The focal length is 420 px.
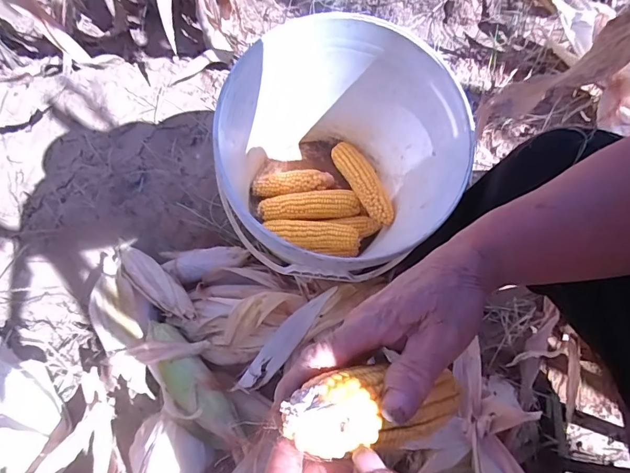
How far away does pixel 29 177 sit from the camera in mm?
957

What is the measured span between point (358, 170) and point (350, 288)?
0.792 feet

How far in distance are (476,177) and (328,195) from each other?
0.37 meters

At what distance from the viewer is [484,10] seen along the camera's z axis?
3.942 ft

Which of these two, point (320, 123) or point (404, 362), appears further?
point (320, 123)

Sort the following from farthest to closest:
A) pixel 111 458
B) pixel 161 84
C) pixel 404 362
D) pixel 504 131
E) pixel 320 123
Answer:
pixel 161 84 → pixel 504 131 → pixel 320 123 → pixel 111 458 → pixel 404 362

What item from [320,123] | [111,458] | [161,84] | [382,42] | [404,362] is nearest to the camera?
[404,362]

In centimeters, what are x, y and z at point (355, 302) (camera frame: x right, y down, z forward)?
(6.3, 10.3, 64.5)

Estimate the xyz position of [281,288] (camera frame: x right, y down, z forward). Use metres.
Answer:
(-0.062, 0.094, 0.760)

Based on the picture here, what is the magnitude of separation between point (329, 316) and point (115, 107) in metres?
0.77

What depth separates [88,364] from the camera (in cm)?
72.2

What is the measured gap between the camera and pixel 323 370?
0.749 feet

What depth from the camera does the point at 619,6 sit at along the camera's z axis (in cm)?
110.6

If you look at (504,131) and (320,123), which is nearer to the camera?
(320,123)

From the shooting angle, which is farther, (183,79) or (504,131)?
(183,79)

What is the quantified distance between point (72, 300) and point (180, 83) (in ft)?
1.94

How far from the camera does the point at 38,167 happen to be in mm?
971

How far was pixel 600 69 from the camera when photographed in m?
0.51

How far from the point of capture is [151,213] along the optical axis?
0.85 meters

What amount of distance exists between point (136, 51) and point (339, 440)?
127.6 cm

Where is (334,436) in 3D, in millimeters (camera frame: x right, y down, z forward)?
(10, 97, 203)

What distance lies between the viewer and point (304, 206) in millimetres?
782

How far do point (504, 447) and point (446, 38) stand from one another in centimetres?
103.6
